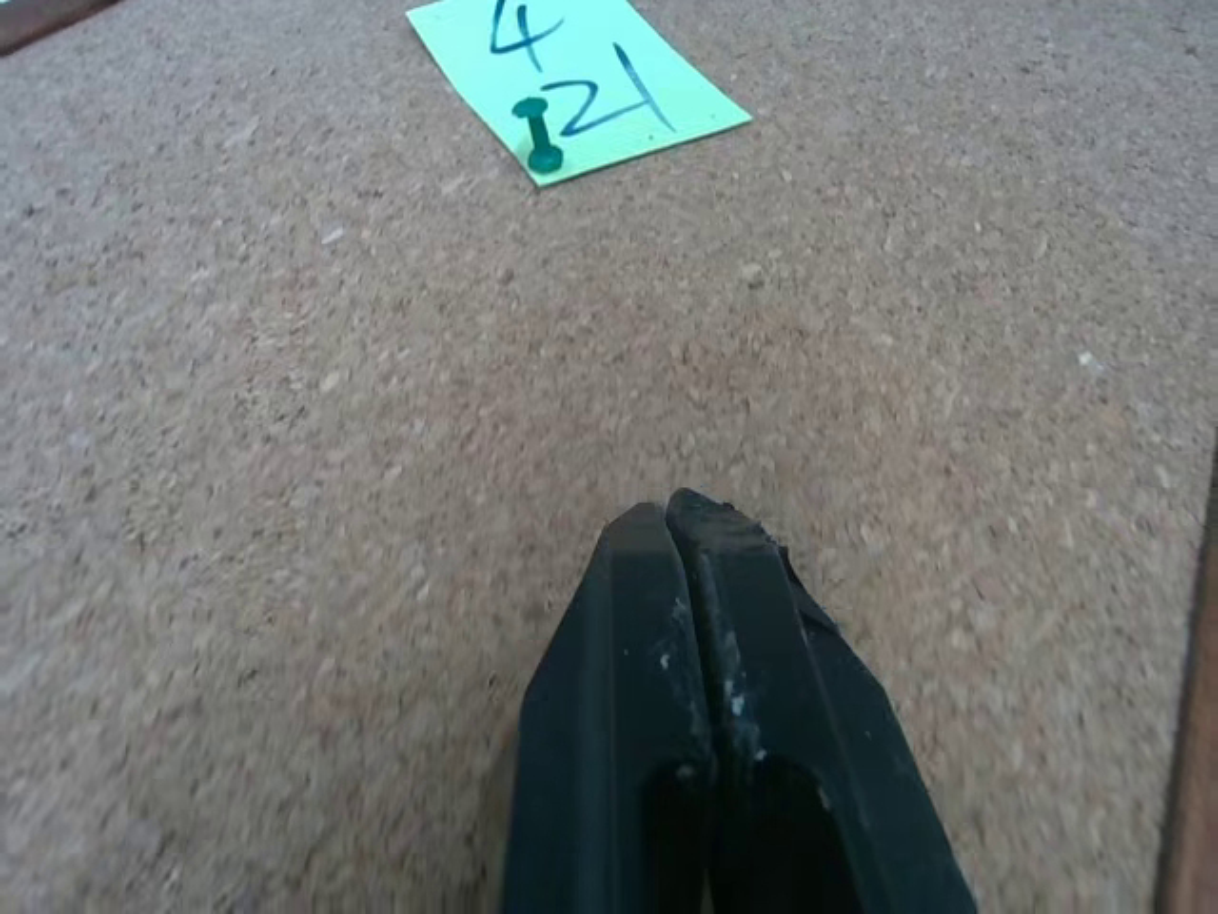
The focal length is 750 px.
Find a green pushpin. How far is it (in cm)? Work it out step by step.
Location: (541, 143)
Edge pixels: (527, 98), (549, 173)
Apparent span = sqrt((549 - 527)^2 + (173 - 98)^2) = 78 px
Actual span ≈ 1.5 cm
Depth = focal length * actual span / apparent span = 750 * 1.5 / 78 = 14.4 cm
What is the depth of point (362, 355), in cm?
12.5
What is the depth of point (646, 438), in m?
0.116
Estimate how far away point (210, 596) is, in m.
0.101
